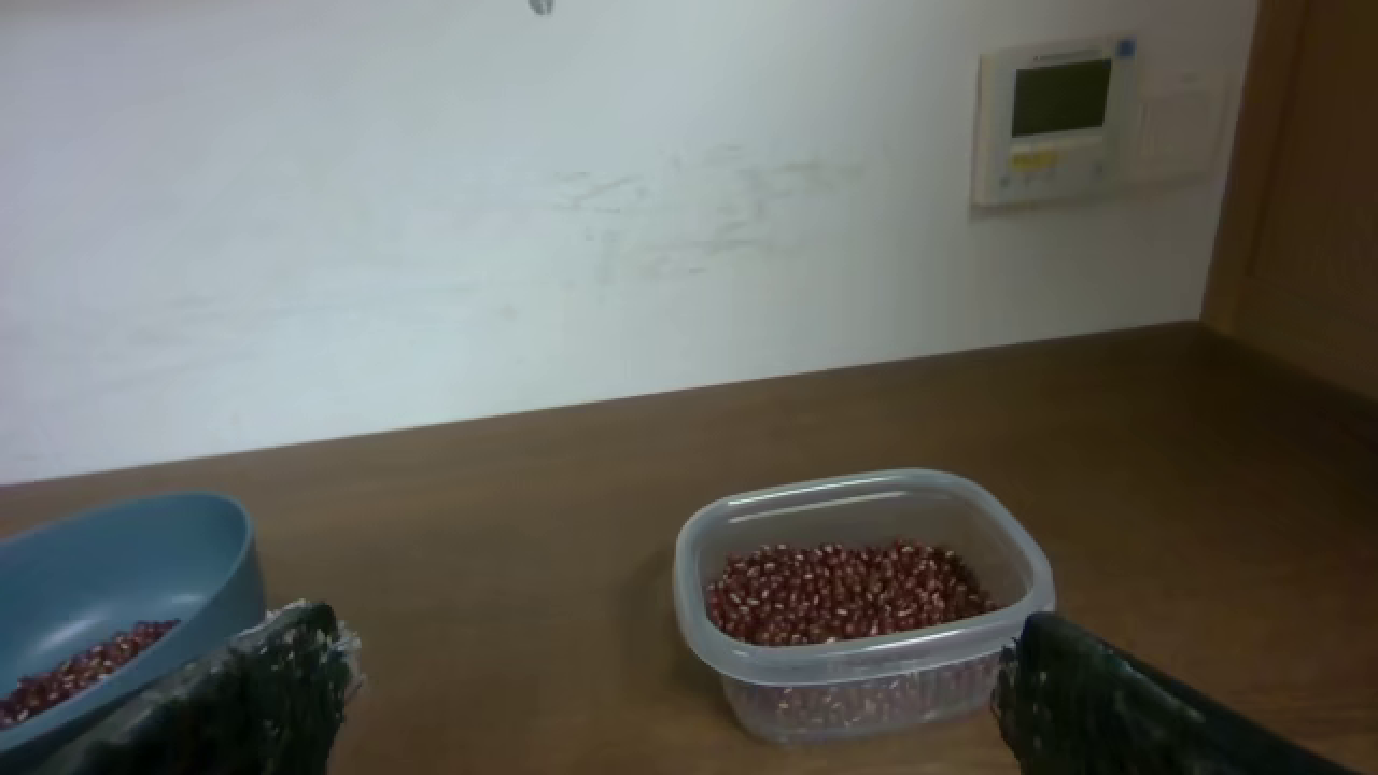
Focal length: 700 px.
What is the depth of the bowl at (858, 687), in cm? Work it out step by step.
Real span ≈ 15.7 cm
Opposite edges: (684, 634), (1049, 573)
Span in the image = sqrt((1049 - 684)^2 + (634 - 573)^2) = 370 px
Depth = focal length * real span / span in the image = 700 * 15.7 / 370 = 29.7 cm
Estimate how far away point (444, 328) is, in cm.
61.9
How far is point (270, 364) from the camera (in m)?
0.618
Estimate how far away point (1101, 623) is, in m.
0.361
